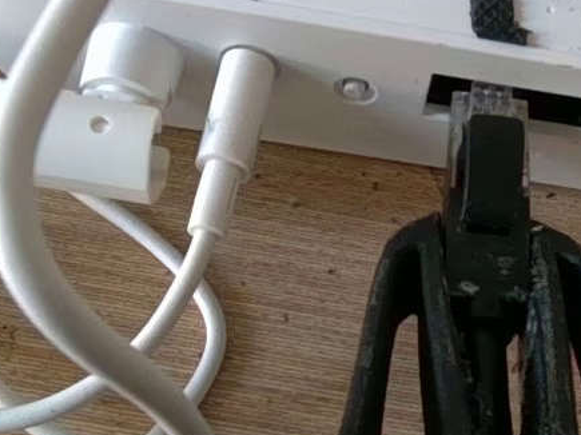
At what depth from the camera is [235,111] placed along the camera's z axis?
11.8 centimetres

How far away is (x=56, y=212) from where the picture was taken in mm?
150

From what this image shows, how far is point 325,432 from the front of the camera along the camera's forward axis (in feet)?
0.432

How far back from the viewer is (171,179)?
5.95 inches

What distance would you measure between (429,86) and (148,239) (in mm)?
52

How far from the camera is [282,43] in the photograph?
123 millimetres

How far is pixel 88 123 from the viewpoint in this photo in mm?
116

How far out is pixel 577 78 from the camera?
118mm

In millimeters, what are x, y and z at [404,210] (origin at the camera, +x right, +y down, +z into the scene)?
(20, -1, 149)

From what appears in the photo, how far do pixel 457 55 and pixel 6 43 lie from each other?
72 mm

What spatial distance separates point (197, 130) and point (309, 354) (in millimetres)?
41

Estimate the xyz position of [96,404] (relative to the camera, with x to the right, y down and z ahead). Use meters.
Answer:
(-0.029, 0.029, 0.135)

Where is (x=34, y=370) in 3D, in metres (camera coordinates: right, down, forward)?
(-0.039, 0.024, 0.138)

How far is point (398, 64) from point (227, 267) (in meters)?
0.046

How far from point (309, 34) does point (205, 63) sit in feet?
0.056

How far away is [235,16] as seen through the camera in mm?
119

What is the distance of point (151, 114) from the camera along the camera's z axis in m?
0.118
